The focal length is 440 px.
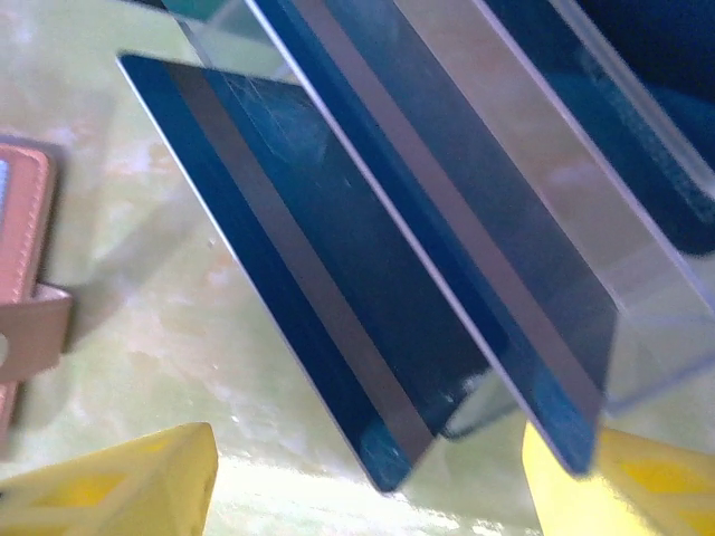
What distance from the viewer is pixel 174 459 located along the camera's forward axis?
7.6 centimetres

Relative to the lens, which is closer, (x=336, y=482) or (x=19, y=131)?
(x=336, y=482)

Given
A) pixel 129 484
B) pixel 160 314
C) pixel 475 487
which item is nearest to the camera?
pixel 129 484

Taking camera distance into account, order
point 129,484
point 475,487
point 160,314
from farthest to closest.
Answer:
1. point 160,314
2. point 475,487
3. point 129,484

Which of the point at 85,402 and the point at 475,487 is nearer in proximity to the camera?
the point at 475,487

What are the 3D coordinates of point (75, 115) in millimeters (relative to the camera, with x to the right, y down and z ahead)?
(-91, -49, 137)

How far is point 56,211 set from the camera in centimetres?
13.8

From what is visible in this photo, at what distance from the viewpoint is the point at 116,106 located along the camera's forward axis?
0.439 ft

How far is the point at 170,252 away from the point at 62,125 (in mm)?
58

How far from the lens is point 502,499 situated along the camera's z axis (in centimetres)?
10.7

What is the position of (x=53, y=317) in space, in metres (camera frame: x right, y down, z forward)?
(-0.091, 0.015, 0.128)

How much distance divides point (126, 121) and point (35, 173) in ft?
0.11

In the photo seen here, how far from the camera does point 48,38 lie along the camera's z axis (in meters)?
0.14

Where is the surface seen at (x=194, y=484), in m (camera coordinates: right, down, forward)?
(-0.033, 0.042, 0.085)

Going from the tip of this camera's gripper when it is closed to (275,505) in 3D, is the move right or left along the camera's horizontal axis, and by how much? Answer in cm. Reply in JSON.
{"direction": "left", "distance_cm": 2.5}

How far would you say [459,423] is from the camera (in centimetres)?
10.7

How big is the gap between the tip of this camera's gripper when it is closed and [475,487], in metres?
0.04

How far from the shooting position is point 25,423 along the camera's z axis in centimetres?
13.9

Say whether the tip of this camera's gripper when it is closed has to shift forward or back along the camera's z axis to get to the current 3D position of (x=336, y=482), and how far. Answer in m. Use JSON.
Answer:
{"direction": "forward", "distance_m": 0.024}

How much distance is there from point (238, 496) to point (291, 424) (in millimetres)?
27

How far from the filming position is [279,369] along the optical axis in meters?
0.12

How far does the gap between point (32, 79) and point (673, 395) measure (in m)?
0.21

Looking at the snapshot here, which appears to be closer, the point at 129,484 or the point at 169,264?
the point at 129,484

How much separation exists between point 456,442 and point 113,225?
118 mm

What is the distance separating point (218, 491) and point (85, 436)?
0.05 meters

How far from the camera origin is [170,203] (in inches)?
5.07

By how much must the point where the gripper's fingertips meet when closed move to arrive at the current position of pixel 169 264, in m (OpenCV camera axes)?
(-0.059, -0.038, 0.036)
